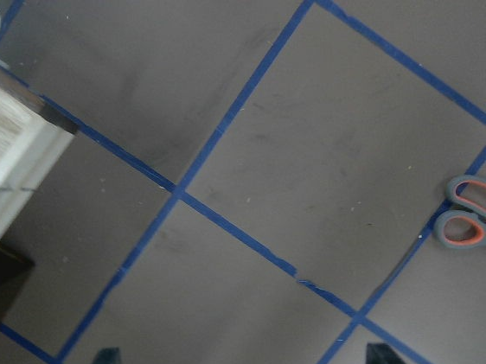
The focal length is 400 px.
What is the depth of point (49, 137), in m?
0.285
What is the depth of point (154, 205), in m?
0.425
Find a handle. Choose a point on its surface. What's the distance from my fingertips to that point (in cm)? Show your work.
Where the fingertips would meet: at (241, 353), depth ≈ 16.0 cm
Handle: at (473, 220), depth ≈ 40.8 cm
Forward = object depth - fingertip depth = 40.8 - 16.0 = 24.8 cm
Right of the fingertips ≈ 25.6 cm
Down from the fingertips ≈ -4.6 cm
Distance = sqrt(forward^2 + right^2 + down^2) = sqrt(24.8^2 + 25.6^2 + (-4.6)^2) = 35.9 cm
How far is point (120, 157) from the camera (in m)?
0.421
